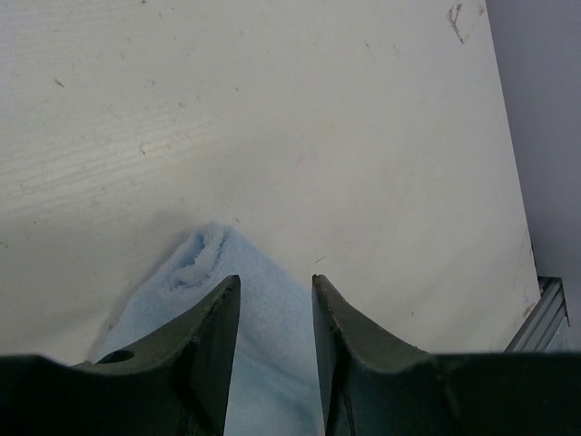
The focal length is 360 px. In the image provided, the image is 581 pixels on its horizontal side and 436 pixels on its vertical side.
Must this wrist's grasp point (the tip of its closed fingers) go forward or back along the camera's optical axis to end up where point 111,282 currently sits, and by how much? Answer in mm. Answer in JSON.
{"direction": "forward", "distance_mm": 55}

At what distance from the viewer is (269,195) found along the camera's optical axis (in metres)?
0.267

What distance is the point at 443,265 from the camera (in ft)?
1.330

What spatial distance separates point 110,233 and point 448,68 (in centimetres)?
40.3

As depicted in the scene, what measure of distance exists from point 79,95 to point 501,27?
0.562 meters

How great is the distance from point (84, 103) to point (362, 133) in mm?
223

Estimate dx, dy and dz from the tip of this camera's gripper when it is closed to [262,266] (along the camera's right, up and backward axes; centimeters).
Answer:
(-1.6, -0.8, -10.3)

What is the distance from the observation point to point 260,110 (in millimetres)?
263

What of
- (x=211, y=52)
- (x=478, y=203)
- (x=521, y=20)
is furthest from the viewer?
(x=521, y=20)

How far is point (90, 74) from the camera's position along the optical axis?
0.648ft

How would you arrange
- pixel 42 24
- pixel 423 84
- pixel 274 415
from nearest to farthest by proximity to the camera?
pixel 42 24, pixel 274 415, pixel 423 84

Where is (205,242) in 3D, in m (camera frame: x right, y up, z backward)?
(-0.060, -0.014, -0.234)

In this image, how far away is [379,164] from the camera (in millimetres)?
341

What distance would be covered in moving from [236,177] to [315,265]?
3.88 inches

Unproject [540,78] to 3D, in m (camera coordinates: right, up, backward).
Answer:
(0.349, 0.204, -0.500)

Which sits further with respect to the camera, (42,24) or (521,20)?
(521,20)

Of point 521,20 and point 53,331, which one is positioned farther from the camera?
point 521,20

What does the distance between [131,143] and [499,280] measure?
1.609 feet

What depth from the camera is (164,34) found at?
22.2 centimetres

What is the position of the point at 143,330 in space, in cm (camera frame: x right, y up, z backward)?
(-9.1, -6.5, -21.0)

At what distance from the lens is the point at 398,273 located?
357 millimetres

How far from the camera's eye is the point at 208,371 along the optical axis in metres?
0.086

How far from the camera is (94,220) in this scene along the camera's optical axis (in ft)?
0.652

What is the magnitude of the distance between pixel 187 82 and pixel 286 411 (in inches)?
9.87

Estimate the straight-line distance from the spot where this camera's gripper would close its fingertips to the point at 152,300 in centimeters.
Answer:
10.6

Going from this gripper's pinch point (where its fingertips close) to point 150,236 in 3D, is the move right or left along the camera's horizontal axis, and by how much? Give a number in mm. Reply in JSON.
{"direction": "left", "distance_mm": 81}

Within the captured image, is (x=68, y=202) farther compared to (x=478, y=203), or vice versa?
(x=478, y=203)
